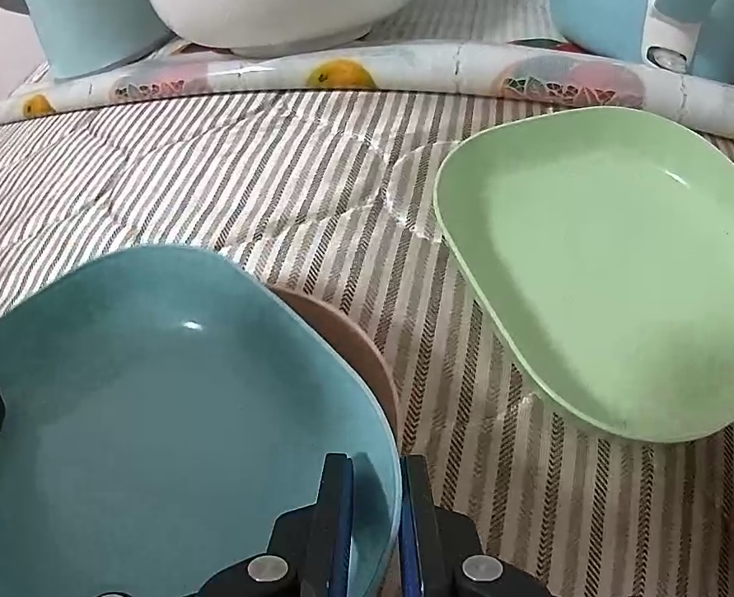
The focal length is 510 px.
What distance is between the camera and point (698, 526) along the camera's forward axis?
0.123m

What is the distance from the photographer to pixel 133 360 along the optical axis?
0.511 feet

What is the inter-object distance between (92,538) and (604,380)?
0.177 meters

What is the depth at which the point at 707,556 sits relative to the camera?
11.7 cm

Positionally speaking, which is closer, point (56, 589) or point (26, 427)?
point (56, 589)

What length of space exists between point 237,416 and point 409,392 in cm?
5.6

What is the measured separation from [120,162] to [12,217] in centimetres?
8.0

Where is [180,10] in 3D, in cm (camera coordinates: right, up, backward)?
(-10.8, 17.1, -24.8)

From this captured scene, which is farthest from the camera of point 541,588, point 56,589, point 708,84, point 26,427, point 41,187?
point 41,187

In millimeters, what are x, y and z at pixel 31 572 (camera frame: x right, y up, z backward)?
(-107, -83, -116)

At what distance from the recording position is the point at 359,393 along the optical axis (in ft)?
0.393

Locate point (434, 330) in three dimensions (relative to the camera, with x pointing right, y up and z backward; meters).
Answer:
(0.024, -0.011, -0.177)

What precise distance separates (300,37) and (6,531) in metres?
0.275

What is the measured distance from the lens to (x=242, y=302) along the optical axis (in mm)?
149

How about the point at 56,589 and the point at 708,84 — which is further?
the point at 708,84

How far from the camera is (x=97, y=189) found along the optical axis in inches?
9.97

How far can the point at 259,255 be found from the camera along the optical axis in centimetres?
20.7

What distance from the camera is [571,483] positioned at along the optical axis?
0.456 ft

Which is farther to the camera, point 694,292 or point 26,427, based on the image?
point 694,292

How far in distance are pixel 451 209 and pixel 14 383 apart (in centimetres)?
16.9

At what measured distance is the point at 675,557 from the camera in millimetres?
119

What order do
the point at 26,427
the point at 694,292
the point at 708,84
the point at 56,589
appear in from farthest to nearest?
the point at 708,84
the point at 694,292
the point at 26,427
the point at 56,589

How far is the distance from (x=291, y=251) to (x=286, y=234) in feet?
0.035
